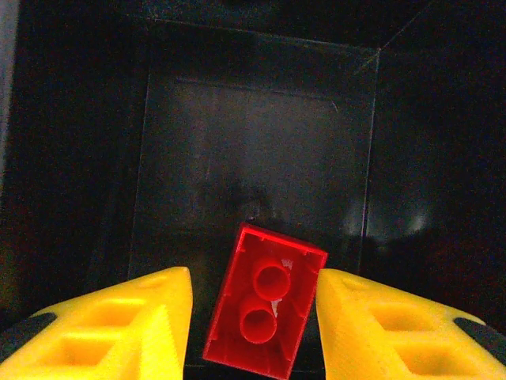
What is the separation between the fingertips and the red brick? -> 1.9 cm in a straight line.
